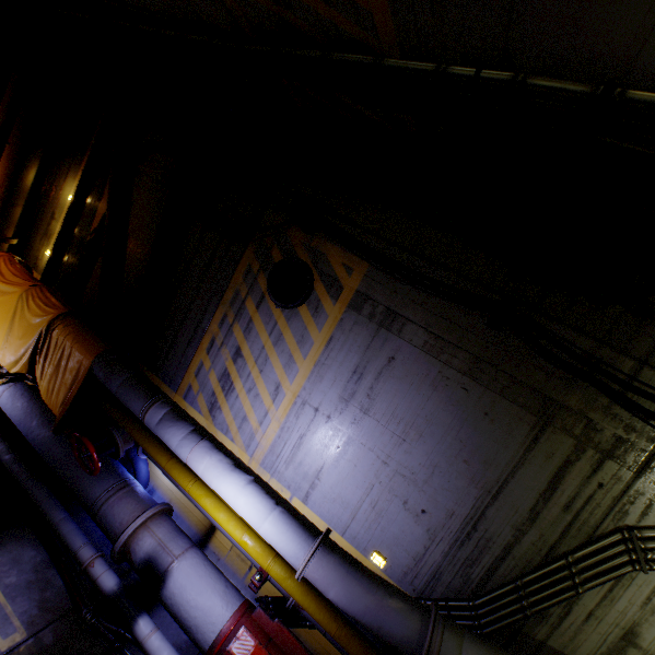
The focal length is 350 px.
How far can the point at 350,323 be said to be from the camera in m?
5.22

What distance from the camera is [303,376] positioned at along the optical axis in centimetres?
546

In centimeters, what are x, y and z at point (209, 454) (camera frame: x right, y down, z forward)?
(-158, 169, 464)

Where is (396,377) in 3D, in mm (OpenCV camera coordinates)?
(966, 708, 4940)

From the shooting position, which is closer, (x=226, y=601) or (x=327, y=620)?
(x=327, y=620)

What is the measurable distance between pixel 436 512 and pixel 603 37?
4.88 metres

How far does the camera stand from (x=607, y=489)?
4.03 m

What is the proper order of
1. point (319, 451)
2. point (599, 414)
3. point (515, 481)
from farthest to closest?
point (319, 451)
point (515, 481)
point (599, 414)

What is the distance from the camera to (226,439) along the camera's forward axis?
5925 mm

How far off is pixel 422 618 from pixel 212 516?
2765 mm

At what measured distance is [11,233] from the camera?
737cm

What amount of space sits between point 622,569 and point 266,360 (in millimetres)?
5058

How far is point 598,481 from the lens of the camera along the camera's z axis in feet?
13.3

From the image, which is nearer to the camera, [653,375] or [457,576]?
[653,375]

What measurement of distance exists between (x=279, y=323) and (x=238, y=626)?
408cm

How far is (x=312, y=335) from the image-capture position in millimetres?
5438

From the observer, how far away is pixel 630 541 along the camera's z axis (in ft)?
12.7

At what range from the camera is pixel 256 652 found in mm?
4265

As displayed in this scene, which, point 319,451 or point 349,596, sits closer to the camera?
point 349,596

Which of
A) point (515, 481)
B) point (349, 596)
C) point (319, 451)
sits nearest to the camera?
point (349, 596)

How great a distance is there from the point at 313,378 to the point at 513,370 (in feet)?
8.97

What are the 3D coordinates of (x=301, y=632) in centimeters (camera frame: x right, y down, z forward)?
(-40, 459, 526)

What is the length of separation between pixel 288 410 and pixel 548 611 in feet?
13.3
